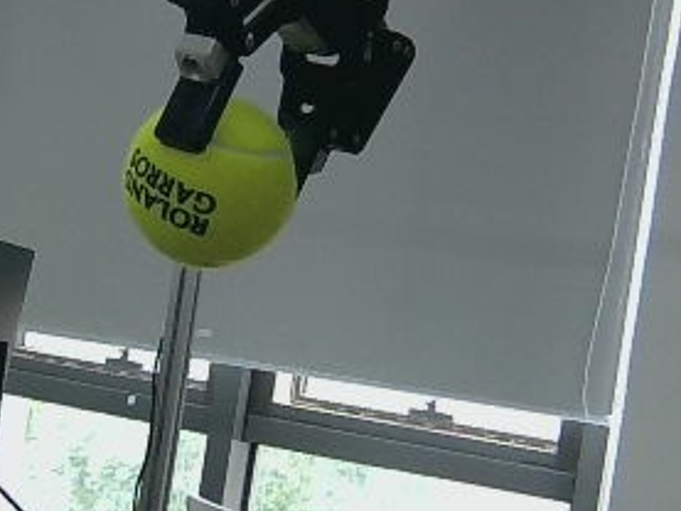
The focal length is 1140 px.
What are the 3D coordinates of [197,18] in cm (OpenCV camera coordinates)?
(-4.8, -7.9, 38.3)

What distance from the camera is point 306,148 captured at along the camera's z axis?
467 millimetres

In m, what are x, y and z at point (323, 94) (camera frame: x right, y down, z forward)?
(-0.007, -0.065, 0.466)

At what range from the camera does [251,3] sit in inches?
15.52

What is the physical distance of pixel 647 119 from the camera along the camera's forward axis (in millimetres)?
2366

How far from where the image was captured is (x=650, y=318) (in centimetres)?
230.4

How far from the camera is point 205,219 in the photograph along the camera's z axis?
421 mm

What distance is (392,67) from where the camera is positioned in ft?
1.522

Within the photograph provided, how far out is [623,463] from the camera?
2.284 m

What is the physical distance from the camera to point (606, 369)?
7.748 feet

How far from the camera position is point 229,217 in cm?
42.2

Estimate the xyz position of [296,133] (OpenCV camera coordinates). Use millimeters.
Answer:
(-18, -49, 469)
